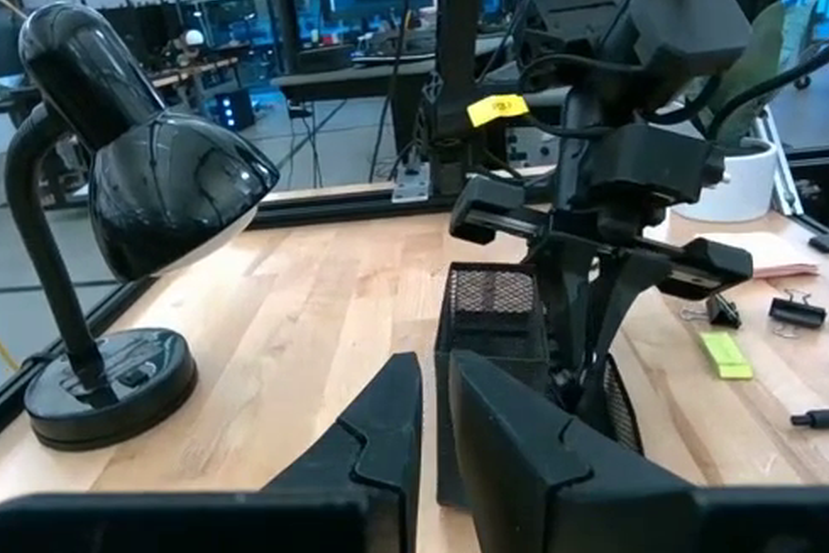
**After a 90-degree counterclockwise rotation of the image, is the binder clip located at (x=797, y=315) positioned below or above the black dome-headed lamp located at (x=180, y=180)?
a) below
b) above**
b)

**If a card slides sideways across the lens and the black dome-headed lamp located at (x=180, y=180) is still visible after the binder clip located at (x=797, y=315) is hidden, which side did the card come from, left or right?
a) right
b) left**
a)

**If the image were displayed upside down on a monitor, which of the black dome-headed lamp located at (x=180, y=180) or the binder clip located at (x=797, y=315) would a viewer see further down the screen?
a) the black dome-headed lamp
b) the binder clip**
a)

